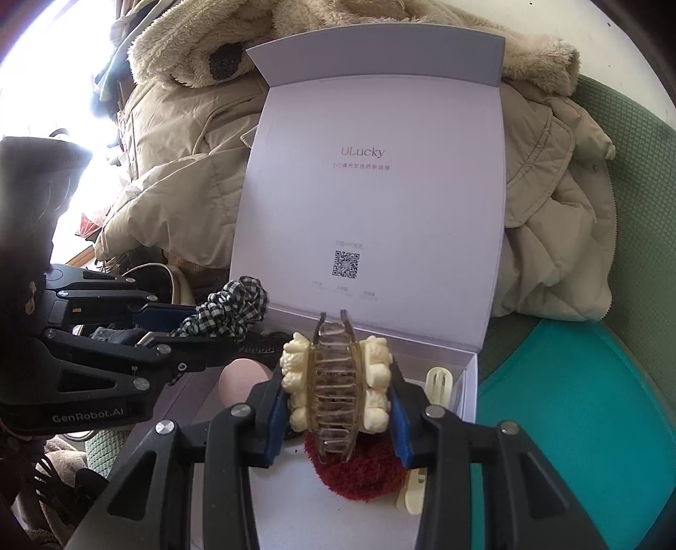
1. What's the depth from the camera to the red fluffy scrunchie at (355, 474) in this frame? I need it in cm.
Roughly 12.8 cm.
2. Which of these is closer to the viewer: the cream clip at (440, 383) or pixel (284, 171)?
It's the cream clip at (440, 383).
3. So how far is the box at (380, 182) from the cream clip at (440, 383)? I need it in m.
Somewhere around 0.156 m.
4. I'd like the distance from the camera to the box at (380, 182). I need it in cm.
Close to 18.0 cm.
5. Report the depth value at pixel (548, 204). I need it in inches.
About 8.0 in.
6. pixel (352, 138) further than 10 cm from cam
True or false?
true
